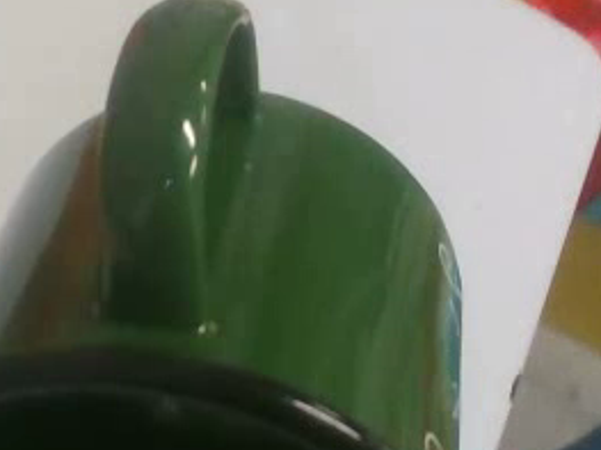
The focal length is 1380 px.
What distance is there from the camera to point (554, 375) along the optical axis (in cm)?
127.8

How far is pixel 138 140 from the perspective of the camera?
14.7 centimetres

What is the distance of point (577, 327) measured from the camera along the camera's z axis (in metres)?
1.27

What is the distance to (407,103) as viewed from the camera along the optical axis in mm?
599

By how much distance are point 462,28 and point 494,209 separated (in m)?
0.09

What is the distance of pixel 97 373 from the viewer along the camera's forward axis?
144 millimetres

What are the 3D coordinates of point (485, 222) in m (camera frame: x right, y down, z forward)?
(0.076, -0.001, 0.583)

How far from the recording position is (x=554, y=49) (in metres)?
0.65

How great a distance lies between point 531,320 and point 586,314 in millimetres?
701

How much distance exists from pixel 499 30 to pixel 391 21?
0.05 m

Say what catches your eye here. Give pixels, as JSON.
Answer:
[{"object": "green mug", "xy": [234, 382]}]

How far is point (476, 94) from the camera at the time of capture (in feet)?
2.02

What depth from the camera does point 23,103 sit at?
1.721 feet

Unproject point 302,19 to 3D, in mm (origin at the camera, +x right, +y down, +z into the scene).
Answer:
(1, -87, 600)
